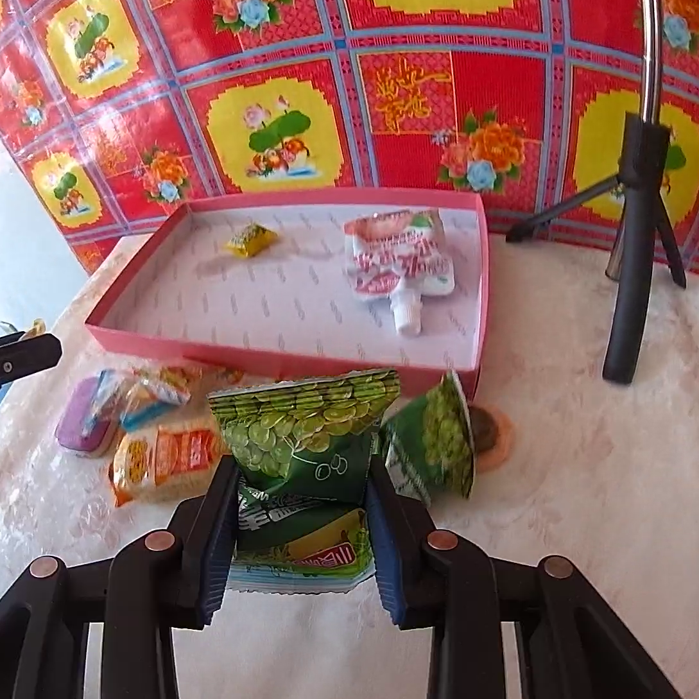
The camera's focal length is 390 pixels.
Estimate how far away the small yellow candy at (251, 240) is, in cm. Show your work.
Actual span ≈ 3.6 cm
Opposite edges: (234, 255), (267, 228)
Apparent span = √((267 − 234)² + (255 − 228)²) = 43 px
Distance from the camera = focal length × actual span / apparent span = 390 × 3.6 / 43 = 32.7 cm
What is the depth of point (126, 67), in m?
0.248
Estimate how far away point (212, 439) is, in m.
0.198
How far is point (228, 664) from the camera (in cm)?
14.2
